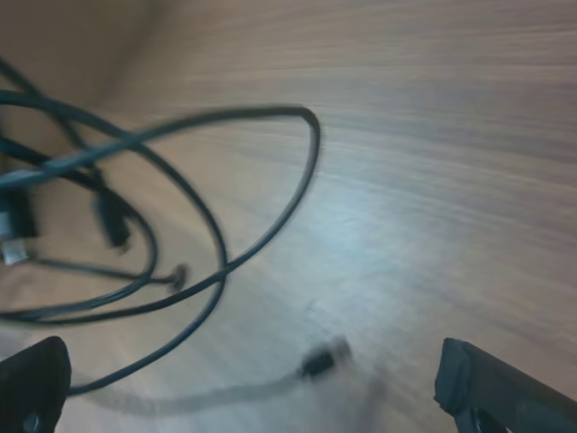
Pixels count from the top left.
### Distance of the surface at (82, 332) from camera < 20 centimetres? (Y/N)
N

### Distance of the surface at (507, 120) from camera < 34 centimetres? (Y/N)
Y

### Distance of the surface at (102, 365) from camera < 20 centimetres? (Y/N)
N

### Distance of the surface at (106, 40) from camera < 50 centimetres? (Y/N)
N

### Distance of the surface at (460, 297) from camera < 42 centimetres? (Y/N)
Y

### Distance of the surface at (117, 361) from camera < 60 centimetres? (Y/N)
Y

